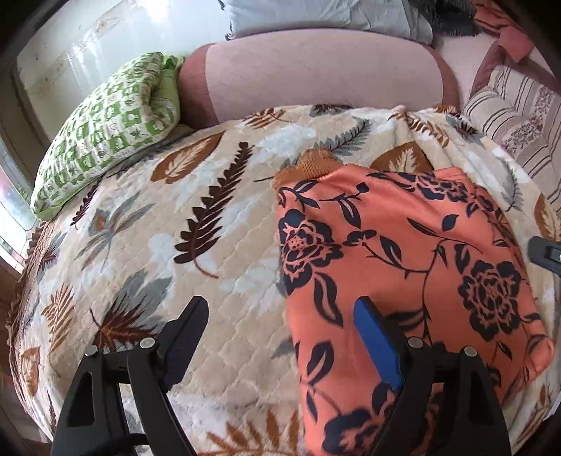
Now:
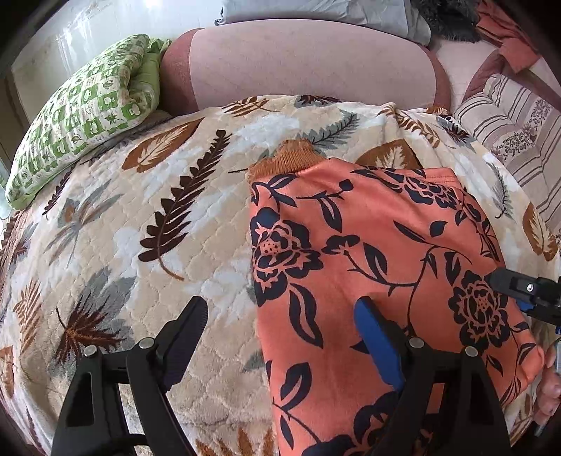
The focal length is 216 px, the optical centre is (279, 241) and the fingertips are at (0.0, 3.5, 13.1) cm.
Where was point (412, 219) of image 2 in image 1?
[424, 215]
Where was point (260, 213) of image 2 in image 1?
[287, 214]
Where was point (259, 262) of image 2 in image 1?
[288, 257]
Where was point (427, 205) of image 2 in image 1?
[438, 200]
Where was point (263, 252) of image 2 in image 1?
[291, 248]
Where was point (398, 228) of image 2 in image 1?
[410, 224]
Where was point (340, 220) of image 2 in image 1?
[359, 218]
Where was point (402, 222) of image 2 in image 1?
[414, 219]
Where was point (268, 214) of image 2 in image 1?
[294, 215]
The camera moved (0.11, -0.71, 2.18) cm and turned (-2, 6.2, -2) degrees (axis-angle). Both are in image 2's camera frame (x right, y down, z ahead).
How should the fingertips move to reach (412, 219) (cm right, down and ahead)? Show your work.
Same point in image 1: (424, 215)
Lens distortion: too large to triangulate
Estimated depth ~ 15.2 cm
Right of the camera ~ 10.9 cm
Down from the camera ~ -1.8 cm
Offset = (right, down, depth) - fingertips = (10.9, -1.8, 15.2) - (0.0, 3.5, 13.1) = (10.9, -5.3, 2.1) cm
Would the fingertips close on that exact spot? no
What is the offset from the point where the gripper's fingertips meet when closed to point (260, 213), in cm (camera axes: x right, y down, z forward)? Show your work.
Same point in image 1: (287, 214)
Lens distortion: small
Corrected for the turn = (287, 214) rotated by (2, -6.2, 2) degrees = (265, 206)
Parallax in y = 206 - 213 = -7 px, too small to triangulate
Estimated depth ~ 15.6 cm
Right of the camera = (x - centre x) * depth / focal length = (260 - 279) * 15.6 / 216 = -1.4 cm
Down from the camera = (y - centre y) * depth / focal length = (213 - 241) * 15.6 / 216 = -2.0 cm
Offset = (right, down, depth) - fingertips = (-1.4, -2.0, 15.6) - (0.0, 3.5, 13.1) = (-1.4, -5.5, 2.5) cm
Would the fingertips close on that exact spot? no
